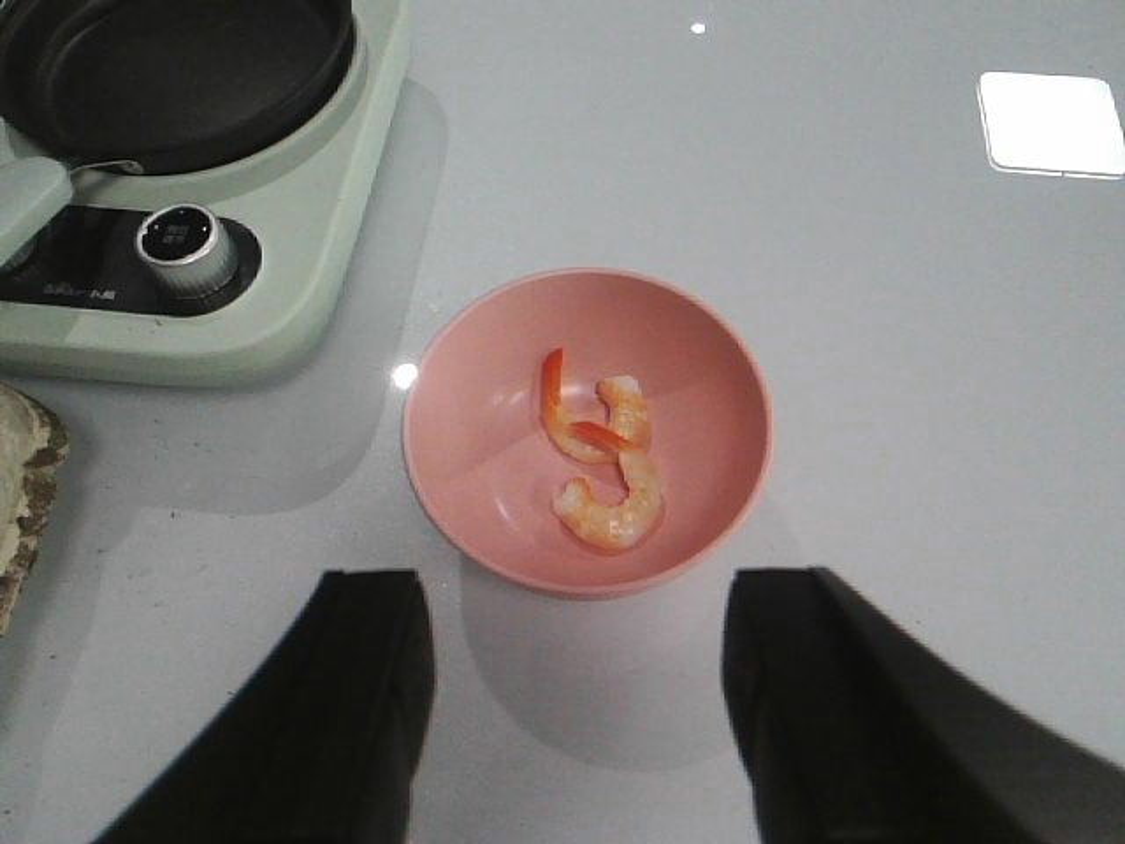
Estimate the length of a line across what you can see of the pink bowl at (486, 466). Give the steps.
Real span ≈ 13.4 cm
Edges: (405, 432), (770, 432)
Apparent span = 770 - 405 = 365 px
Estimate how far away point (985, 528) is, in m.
0.354
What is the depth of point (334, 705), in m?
0.084
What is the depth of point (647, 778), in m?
0.309
